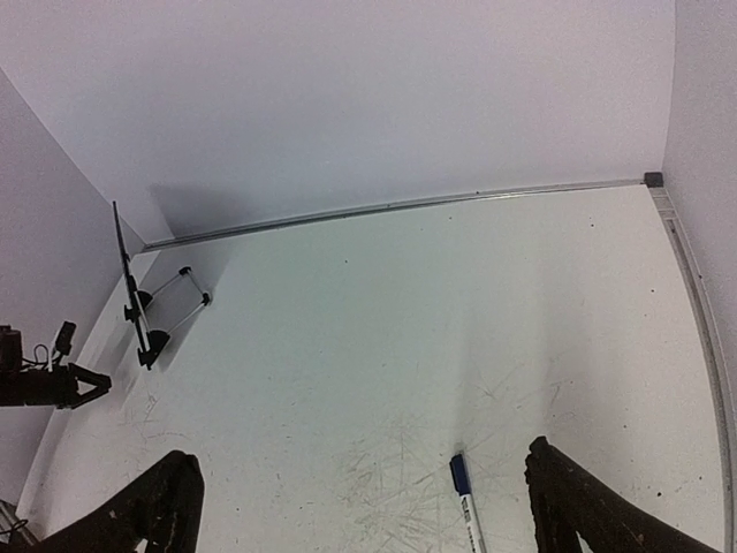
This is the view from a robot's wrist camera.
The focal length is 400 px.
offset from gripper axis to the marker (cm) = 9.5 right and 24.1 down
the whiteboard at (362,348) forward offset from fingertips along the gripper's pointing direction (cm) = 33.8
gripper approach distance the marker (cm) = 16.6
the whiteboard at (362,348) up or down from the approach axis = down
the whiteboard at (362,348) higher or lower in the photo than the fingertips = higher
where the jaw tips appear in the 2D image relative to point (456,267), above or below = below
